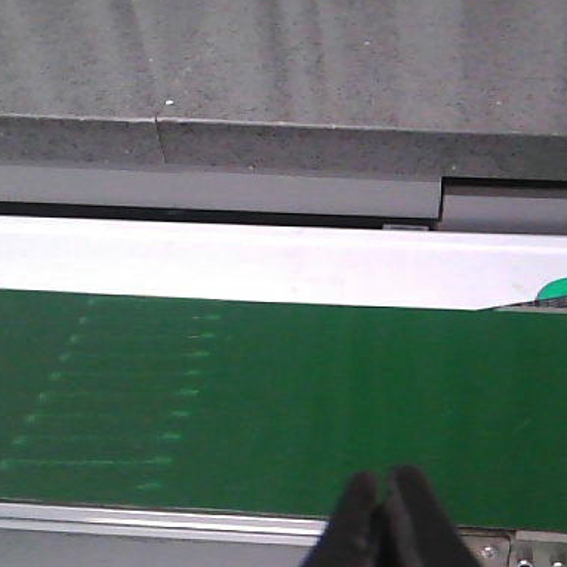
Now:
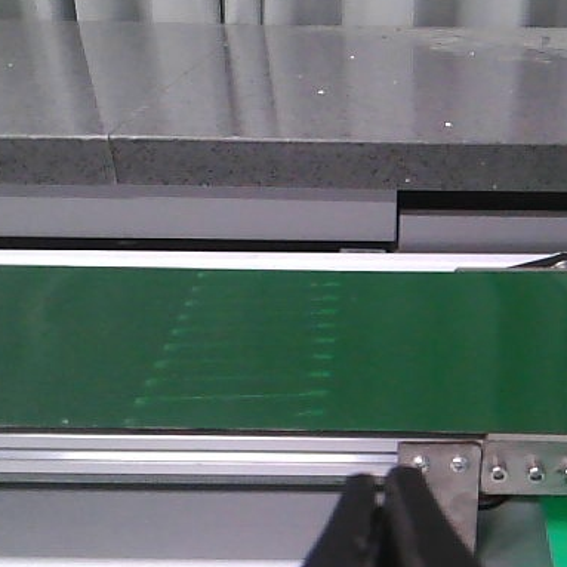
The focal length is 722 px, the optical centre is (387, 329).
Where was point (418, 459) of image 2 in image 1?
hidden
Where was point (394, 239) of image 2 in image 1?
[437, 216]
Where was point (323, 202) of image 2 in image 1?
[368, 182]
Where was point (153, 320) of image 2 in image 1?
[213, 368]
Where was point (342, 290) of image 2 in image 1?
[388, 333]
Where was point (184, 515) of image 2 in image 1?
[247, 543]
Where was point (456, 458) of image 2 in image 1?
[488, 547]
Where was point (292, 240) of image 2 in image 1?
[337, 215]
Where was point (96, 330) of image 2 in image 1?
[164, 380]
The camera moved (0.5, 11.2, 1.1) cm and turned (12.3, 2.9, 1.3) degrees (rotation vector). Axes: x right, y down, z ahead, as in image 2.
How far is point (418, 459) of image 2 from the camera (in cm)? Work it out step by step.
Same point in image 1: hidden, so can't triangulate
Depth ~ 29.0 cm
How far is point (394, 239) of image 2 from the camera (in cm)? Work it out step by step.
Same point in image 1: (437, 216)
Lens distortion: small
With the camera's turn undone = (437, 216) rotated by (-12.3, -2.9, -1.3) degrees = (399, 371)
Disparity in y = 371 - 239 = 132 px
Pixels from centre = 371 - 329 = 42 px
Depth = (focal length * move down - pixels from centre * move ahead) / disparity = (722 * 11.2 - 42 * 1.1) / 132 = (8086.4 - 46.2) / 132 = 8040.2 / 132 = 60.9 cm
